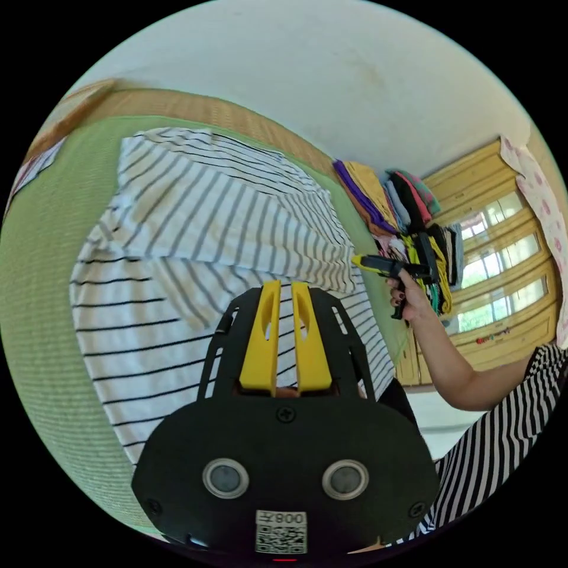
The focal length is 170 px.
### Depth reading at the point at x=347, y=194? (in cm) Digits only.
93.1

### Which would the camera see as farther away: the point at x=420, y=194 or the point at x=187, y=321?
point at x=420, y=194

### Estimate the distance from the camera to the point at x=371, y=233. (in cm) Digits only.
96.9

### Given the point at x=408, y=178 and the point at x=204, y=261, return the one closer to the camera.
point at x=204, y=261

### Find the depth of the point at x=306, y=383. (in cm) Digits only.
6.3

